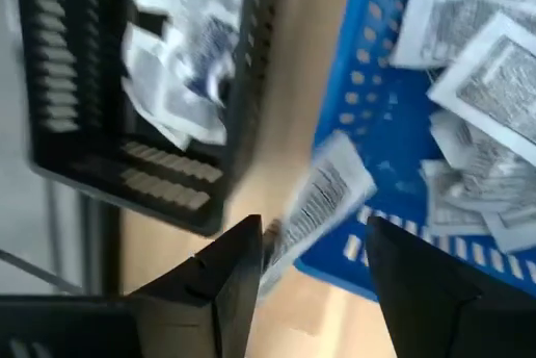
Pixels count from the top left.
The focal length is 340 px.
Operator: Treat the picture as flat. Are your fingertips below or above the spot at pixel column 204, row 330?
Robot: above
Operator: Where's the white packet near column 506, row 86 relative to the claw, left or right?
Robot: right
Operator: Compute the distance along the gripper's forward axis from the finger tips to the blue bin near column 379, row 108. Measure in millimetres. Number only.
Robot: 50
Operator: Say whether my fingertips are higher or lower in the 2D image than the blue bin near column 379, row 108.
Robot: lower
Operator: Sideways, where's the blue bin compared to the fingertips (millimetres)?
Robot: 31 right
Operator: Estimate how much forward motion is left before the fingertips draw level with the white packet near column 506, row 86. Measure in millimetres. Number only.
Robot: 18
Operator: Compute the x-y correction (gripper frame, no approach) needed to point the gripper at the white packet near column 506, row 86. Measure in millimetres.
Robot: 64 right; 45 up
